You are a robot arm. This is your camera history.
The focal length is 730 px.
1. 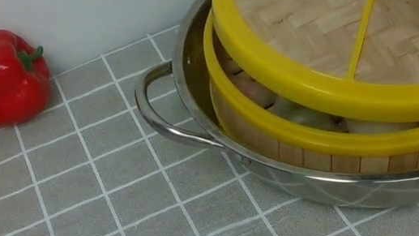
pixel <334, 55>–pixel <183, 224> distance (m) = 0.161
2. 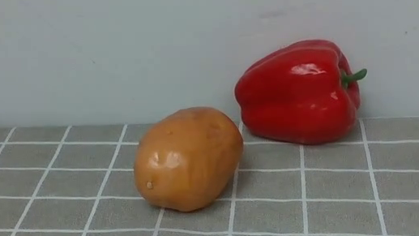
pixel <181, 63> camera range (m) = 0.589
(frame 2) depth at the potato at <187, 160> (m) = 0.462
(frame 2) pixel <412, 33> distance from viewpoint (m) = 0.570
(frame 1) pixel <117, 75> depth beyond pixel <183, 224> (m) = 0.130
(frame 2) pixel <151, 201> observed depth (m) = 0.473
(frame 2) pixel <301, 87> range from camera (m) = 0.532
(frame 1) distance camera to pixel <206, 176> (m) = 0.547
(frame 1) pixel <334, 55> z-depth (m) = 0.456
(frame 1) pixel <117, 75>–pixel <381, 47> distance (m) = 0.266
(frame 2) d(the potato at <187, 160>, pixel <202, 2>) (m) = 0.155
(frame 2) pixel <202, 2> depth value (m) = 0.565
